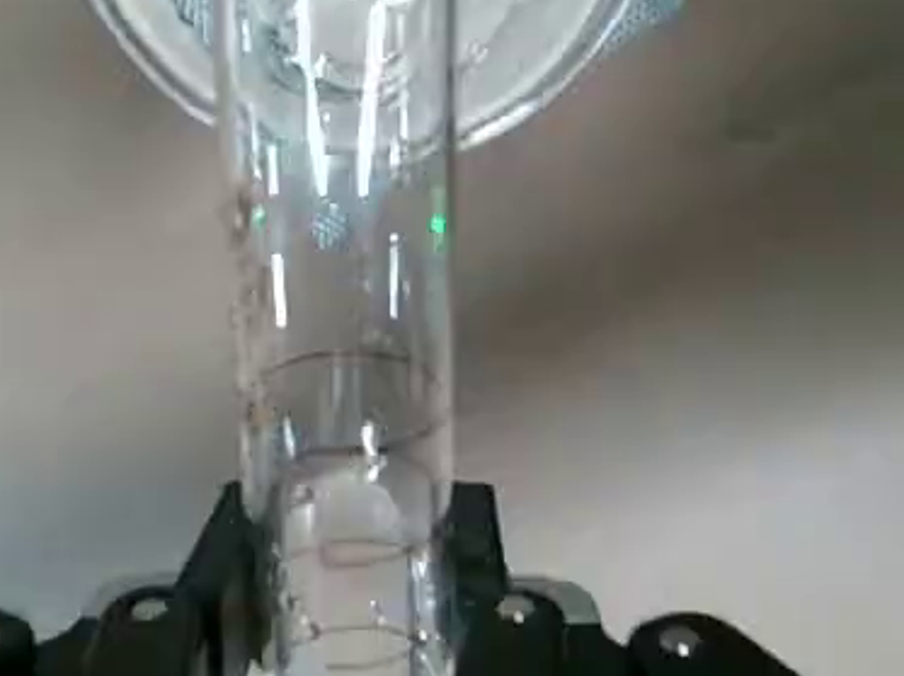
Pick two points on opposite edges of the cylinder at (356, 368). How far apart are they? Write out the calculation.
Real span ≈ 3.0 cm
Edge pixels: (238, 368), (452, 368)
Span in pixels = 452 − 238 = 214 px
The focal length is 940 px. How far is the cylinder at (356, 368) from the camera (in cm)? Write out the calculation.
Distance = focal length × real span / span in pixels = 940 × 3.0 / 214 = 13.2 cm
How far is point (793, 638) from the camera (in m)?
0.457
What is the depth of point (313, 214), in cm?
12.6
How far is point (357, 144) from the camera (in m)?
0.123
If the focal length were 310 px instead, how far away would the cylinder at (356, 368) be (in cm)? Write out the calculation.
Distance = focal length × real span / span in pixels = 310 × 3.0 / 214 = 4.3 cm
